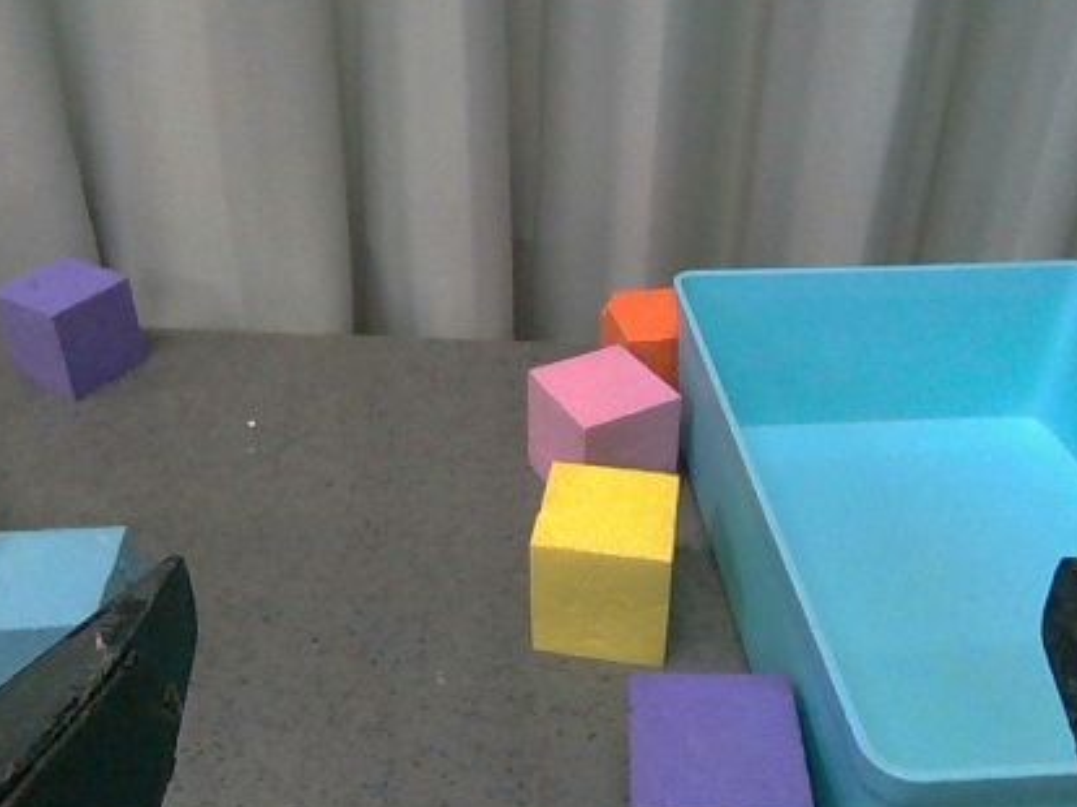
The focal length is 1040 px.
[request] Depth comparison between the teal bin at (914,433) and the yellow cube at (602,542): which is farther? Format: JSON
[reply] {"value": "teal bin"}
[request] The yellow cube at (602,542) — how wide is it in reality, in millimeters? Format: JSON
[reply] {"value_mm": 58}
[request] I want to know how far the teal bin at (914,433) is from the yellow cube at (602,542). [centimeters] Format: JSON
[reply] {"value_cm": 26.6}
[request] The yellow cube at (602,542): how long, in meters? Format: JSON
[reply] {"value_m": 0.084}
